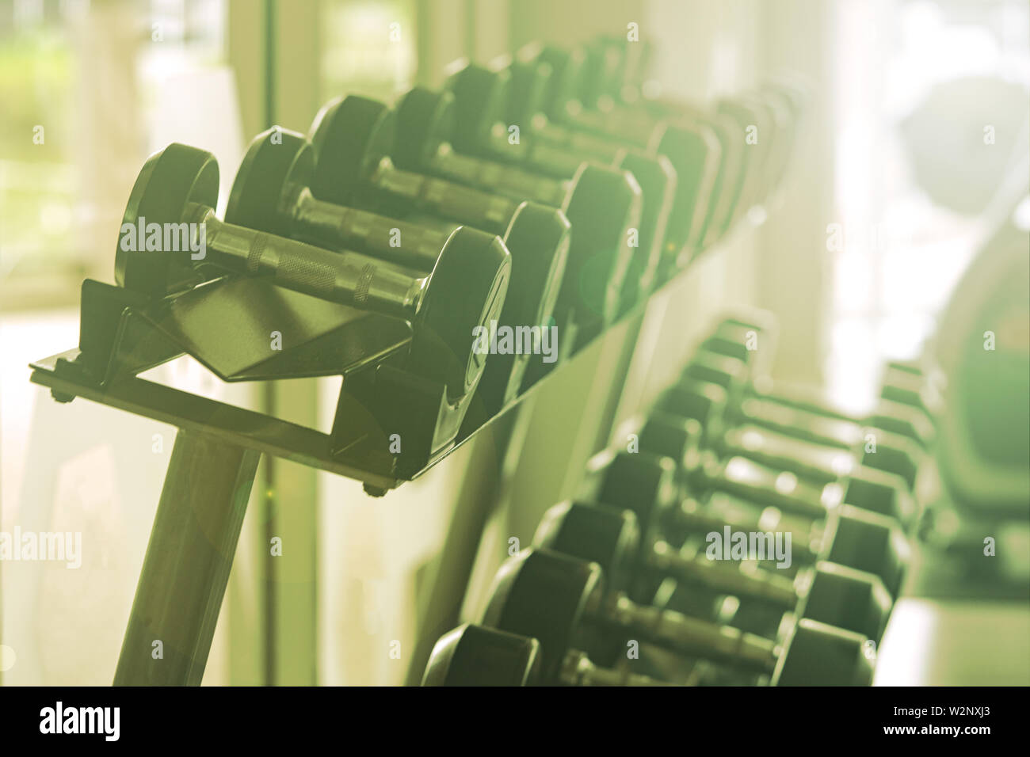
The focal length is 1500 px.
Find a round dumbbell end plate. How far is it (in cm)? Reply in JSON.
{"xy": [460, 309], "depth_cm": 96.2}
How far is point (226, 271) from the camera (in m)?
1.073
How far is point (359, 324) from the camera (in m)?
1.038
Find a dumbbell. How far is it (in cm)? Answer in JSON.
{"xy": [326, 270], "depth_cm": 101.3}
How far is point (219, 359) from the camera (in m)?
1.004
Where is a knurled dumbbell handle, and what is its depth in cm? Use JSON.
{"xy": [311, 268], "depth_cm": 101.5}
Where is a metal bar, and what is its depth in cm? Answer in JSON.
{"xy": [219, 422], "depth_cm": 100.6}
